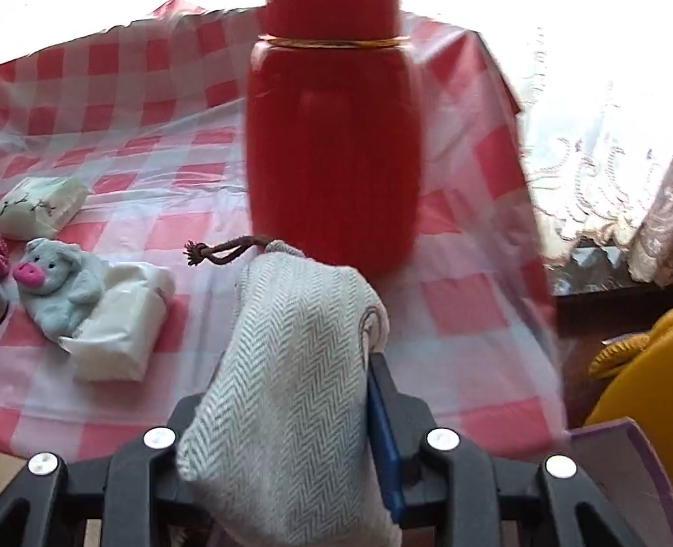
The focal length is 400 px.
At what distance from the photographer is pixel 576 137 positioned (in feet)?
2.522

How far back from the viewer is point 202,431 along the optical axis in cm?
7.2

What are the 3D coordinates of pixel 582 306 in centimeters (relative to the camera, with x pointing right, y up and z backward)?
(76.8, -10.5, -107.8)

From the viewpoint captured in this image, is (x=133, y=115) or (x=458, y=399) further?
(x=133, y=115)

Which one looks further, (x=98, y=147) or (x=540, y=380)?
(x=98, y=147)

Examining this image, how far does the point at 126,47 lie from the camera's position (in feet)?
1.716

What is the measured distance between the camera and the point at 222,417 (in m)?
0.075

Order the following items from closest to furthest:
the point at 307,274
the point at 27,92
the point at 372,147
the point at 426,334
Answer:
the point at 307,274, the point at 372,147, the point at 426,334, the point at 27,92

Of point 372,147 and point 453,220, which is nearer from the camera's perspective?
point 372,147

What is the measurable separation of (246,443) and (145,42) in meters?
0.677

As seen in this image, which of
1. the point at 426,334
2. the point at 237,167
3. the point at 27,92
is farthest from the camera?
the point at 27,92

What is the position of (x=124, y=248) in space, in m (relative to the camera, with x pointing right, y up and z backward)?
(-0.190, 0.022, -0.326)

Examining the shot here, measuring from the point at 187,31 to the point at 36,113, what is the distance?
1.013ft

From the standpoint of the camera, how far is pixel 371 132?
21.8 centimetres

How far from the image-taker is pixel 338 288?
0.116 m

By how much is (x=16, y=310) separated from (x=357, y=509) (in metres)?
0.330

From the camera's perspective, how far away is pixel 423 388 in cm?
23.2

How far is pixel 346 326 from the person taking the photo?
0.108 meters

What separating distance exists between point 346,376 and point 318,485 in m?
0.029

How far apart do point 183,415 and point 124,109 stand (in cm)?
65.2

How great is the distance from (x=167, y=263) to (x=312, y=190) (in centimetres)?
15.3

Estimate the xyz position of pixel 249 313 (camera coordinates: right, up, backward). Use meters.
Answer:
(-0.022, -0.010, -0.100)

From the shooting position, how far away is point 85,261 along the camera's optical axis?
11.17 inches
